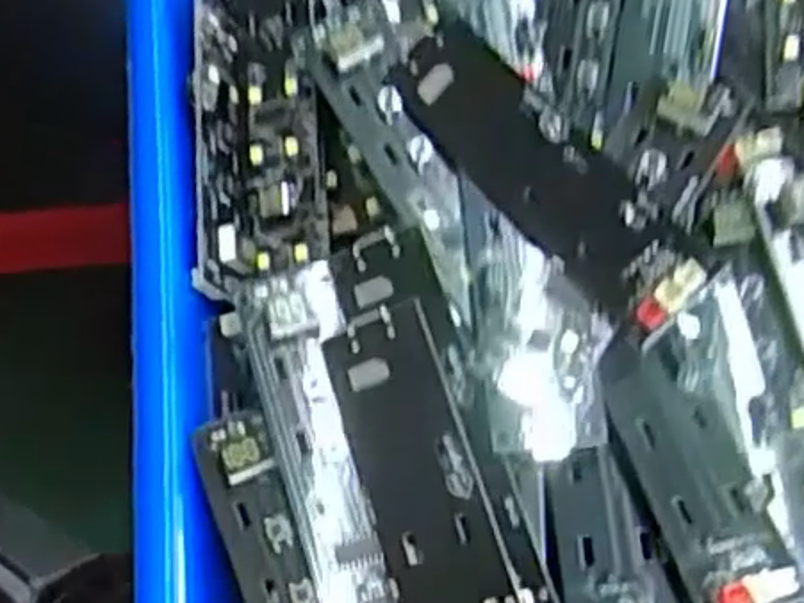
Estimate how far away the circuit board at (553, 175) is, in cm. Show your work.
Edges: (411, 46), (680, 306)
Real size ≈ 8.3 cm
Size in the image = sqrt((680 - 411)^2 + (306 - 46)^2) = 374 px
Focal length ≈ 1100 px
Depth = focal length * real size / size in the image = 1100 * 8.3 / 374 = 24.4 cm
